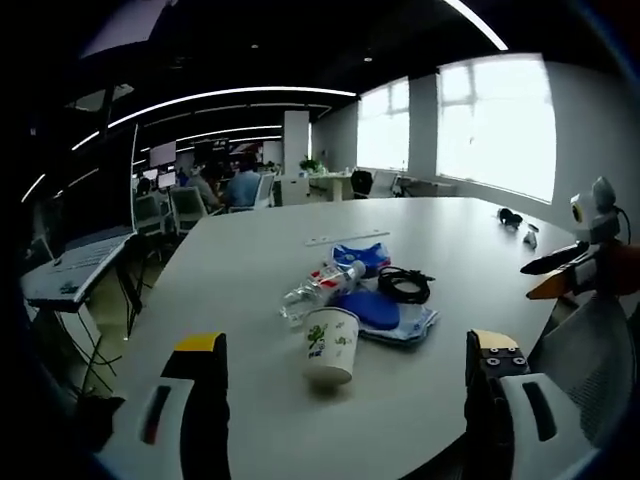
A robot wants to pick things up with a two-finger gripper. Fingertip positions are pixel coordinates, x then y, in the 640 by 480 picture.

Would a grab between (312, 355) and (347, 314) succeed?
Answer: No

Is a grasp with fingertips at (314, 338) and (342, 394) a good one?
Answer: No

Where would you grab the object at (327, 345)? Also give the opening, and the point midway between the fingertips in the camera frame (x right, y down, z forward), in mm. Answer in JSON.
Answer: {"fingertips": [[295, 346], [365, 349]], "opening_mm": 86, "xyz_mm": [-11, 123, 232]}

